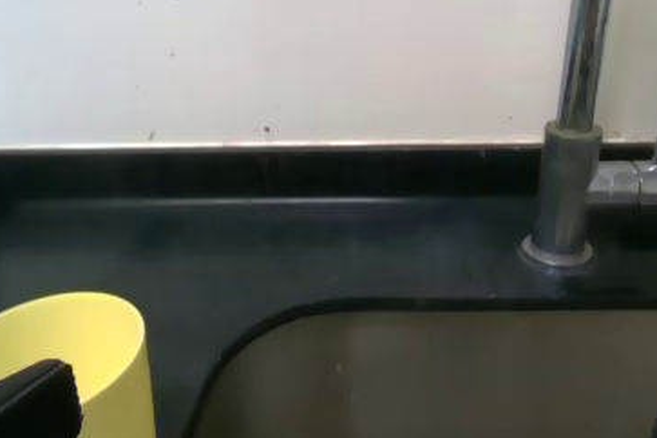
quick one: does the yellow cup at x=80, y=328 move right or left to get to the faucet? right
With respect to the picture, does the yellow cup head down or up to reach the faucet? up
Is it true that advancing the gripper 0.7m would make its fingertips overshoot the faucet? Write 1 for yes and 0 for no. 1
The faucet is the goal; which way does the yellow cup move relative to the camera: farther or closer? farther
